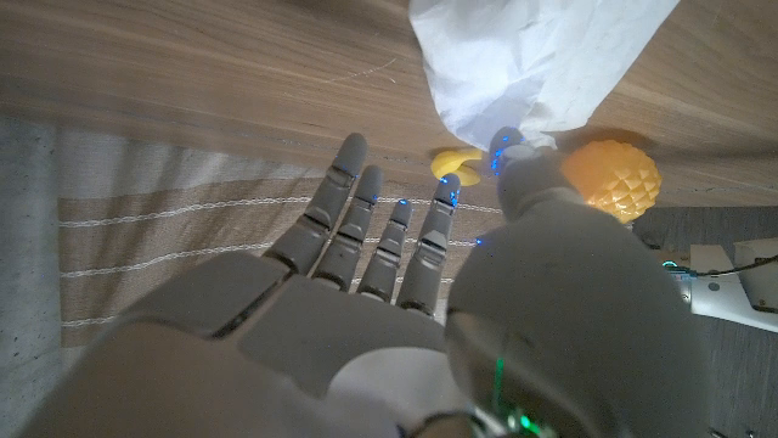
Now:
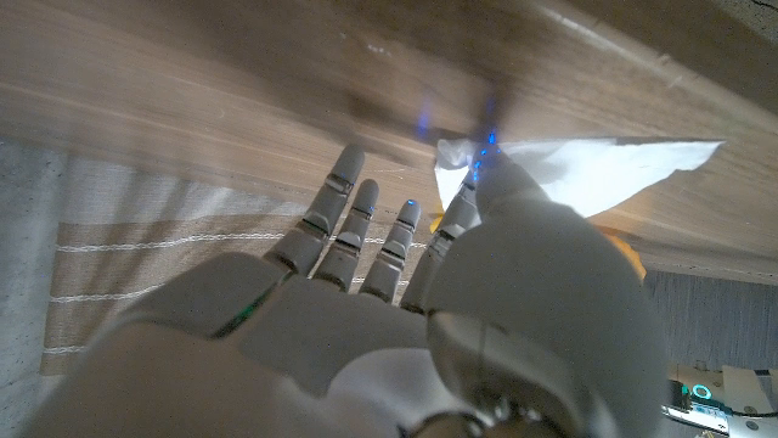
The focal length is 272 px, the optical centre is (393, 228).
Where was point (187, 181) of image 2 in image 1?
[181, 148]
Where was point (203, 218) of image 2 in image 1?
[201, 186]
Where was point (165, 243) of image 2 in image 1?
[166, 213]
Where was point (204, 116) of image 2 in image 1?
[168, 1]
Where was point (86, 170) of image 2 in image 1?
[77, 143]
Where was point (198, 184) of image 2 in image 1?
[192, 150]
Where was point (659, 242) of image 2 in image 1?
[677, 149]
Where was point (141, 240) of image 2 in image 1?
[141, 211]
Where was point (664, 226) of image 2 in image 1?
[685, 112]
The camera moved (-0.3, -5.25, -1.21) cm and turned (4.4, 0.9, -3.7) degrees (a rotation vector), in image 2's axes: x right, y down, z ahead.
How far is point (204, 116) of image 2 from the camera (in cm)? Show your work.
Match in image 1: (168, 1)
Lens distortion: small, but non-square pixels can throw off triangulation
Estimated depth ~ 18.4 cm
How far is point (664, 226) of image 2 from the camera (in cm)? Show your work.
Match in image 1: (685, 112)
Lens distortion: small, but non-square pixels can throw off triangulation
Estimated depth ~ 24.1 cm
